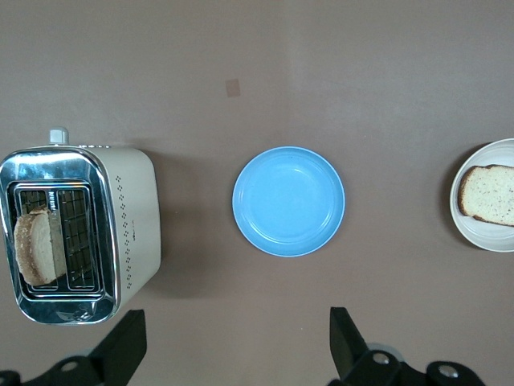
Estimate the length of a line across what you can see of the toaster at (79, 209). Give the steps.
True span ~ 24.6 cm
Edges: (73, 146), (90, 323)
Apparent span = sqrt((90 - 73)**2 + (323 - 146)**2) = 178 px
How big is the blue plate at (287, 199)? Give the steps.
True span ~ 19.9 cm
Edges: (249, 241), (327, 162)
Apparent span = sqrt((327 - 249)**2 + (241 - 162)**2) = 111 px
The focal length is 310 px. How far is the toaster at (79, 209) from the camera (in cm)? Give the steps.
Distance = focal length * true span / apparent span = 310 * 24.6 / 178 = 42.8 cm
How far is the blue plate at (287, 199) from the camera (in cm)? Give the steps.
Distance = focal length * true span / apparent span = 310 * 19.9 / 111 = 55.6 cm
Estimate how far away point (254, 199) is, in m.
0.57
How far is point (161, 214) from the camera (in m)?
0.59
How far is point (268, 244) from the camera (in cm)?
57.7
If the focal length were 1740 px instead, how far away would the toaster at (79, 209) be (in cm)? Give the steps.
Distance = focal length * true span / apparent span = 1740 * 24.6 / 178 = 240.5 cm
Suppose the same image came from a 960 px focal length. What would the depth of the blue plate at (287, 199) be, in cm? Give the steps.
Distance = focal length * true span / apparent span = 960 * 19.9 / 111 = 172.1 cm
